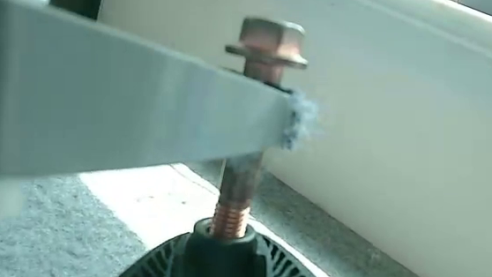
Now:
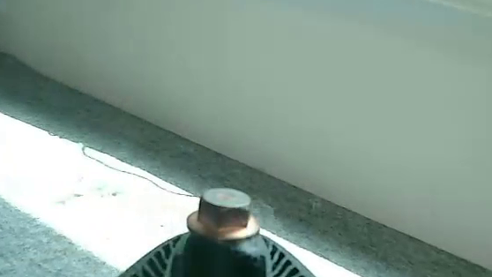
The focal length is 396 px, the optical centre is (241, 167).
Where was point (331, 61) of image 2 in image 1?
[419, 116]
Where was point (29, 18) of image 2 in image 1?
[132, 23]
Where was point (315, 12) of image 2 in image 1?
[411, 66]
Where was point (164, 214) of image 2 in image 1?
hidden
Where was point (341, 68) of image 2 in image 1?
[428, 125]
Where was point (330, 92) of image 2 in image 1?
[411, 146]
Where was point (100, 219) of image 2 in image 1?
[168, 224]
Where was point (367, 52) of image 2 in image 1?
[458, 114]
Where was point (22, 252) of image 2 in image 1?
[98, 241]
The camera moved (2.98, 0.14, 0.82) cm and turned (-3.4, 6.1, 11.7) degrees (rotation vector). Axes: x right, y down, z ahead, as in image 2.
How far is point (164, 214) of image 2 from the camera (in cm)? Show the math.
In image 1: hidden, so can't triangulate
Estimated depth ≈ 38.5 cm
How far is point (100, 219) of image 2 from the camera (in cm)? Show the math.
In image 1: (168, 224)
Lens distortion: small
Without the rotation = (168, 224) rotated by (3.4, -6.1, -11.7) degrees = (135, 220)
Parallax in x = 135 - 100 = 35 px
Pixels from centre = 135 - 241 = -106 px
Depth = (focal length · move right - pixels from centre · move ahead) / parallax = (396 · 2.98 - (-106) · 0.82) / 35 = (1180.08 - (-86.92)) / 35 = 1267 / 35 = 36.2 cm
